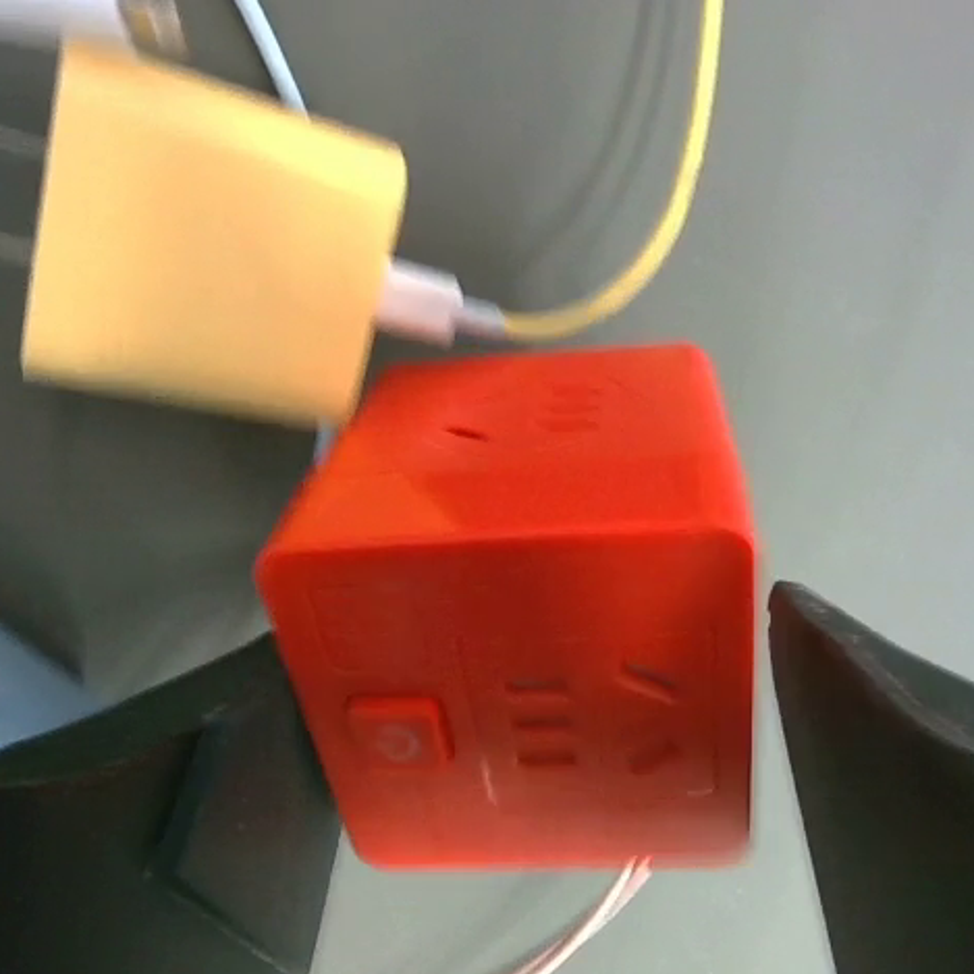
Edge to edge, how wide is the red plug at [505, 580]?
A) 5.8 cm
B) 12.7 cm
C) 18.9 cm
D) 8.6 cm
A) 5.8 cm
What depth would a depth sensor at the camera report for the red plug at [505, 580]?
A) 14.8 cm
B) 9.4 cm
B) 9.4 cm
Let me know the length of the red plug at [505, 580].
A) 8.1 cm
B) 28.5 cm
C) 18.8 cm
D) 12.3 cm
A) 8.1 cm
How much distance separates the camera from the yellow plug at [219, 227]?
A) 6.6 cm
B) 10.3 cm
C) 4.2 cm
B) 10.3 cm
